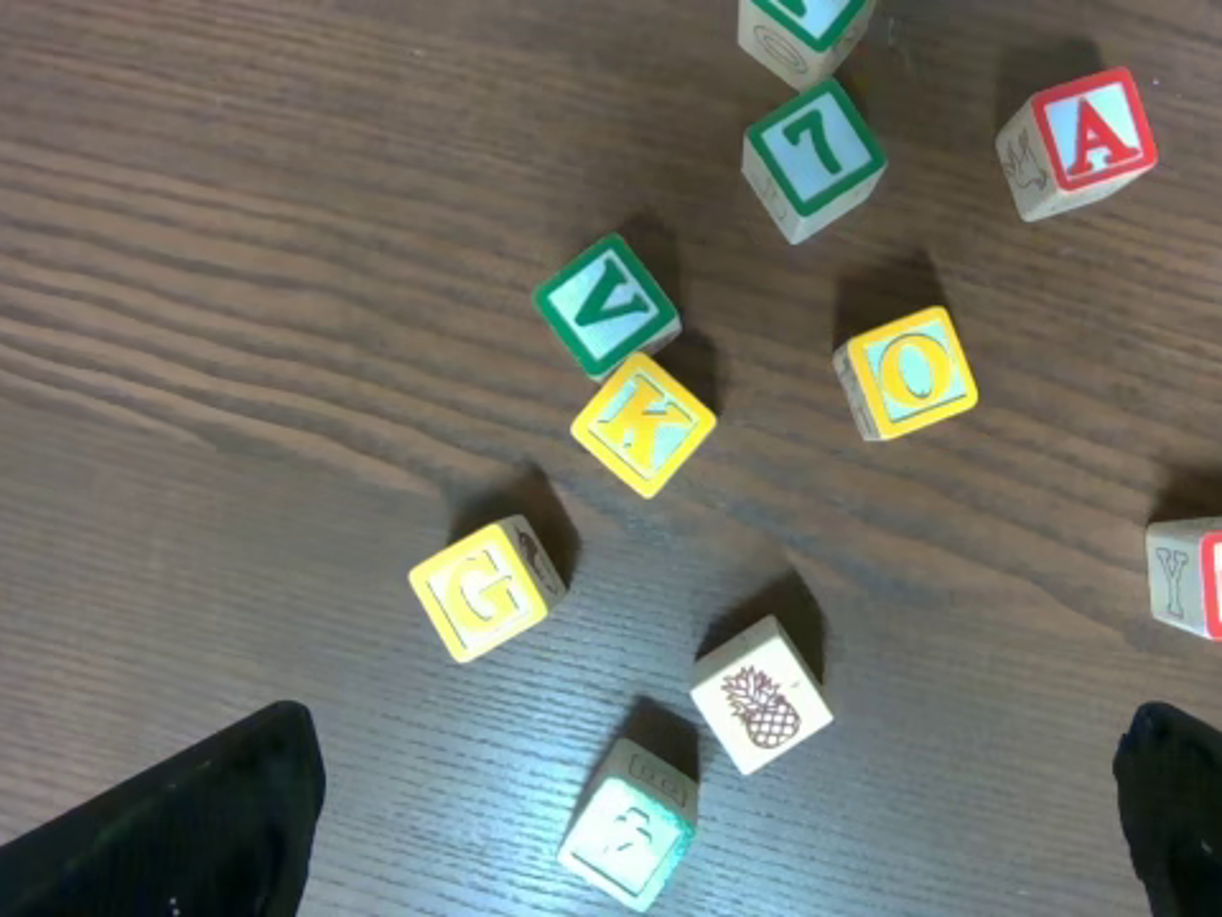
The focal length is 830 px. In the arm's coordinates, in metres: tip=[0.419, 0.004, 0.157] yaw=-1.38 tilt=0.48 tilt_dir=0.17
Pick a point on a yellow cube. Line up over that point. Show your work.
Yellow cube: at (645, 421)
Spot straight below the gripper: (701, 577)
Offset right in the image ≈ -0.016 m
Offset up in the image ≈ 0.047 m
Image right, in the arm's axes = (cos(yaw), sin(yaw)) = (cos(-1.38), sin(-1.38)) = (0.190, -0.982)
Image up, in the arm's axes = (-sin(yaw), cos(yaw)) = (0.982, 0.190)
Move = offset right * image right + offset up * image up = -0.016 * (0.190, -0.982) + 0.047 * (0.982, 0.190) = (0.043, 0.025) m
New position = tip + move = (0.419, 0.004) + (0.043, 0.025) = (0.462, 0.029) m
Length of the move = sqrt(0.043^2 + 0.025^2) = 0.050 m
Lined up to begin with (within 0.02 m)? 0.050 >= 0.02, so no
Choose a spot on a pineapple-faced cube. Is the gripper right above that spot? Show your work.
Pineapple-faced cube: at (759, 699)
Spot straight below the gripper: (701, 577)
Offset right in the image ≈ 0.017 m
Offset up in the image ≈ -0.030 m
Image right, in the arm's axes = (cos(yaw), sin(yaw)) = (cos(-1.38), sin(-1.38)) = (0.190, -0.982)
Image up, in the arm's axes = (-sin(yaw), cos(yaw)) = (0.982, 0.190)
Move = offset right * image right + offset up * image up = 0.017 * (0.190, -0.982) + (-0.030) * (0.982, 0.190) = (-0.026, -0.022) m
New position = tip + move = (0.419, 0.004) + (-0.026, -0.022) = (0.393, -0.018) m
Length of the move = sqrt((-0.026)^2 + (-0.022)^2) = 0.034 m
Lined up (within 0.02 m)? 0.034 >= 0.02, so no
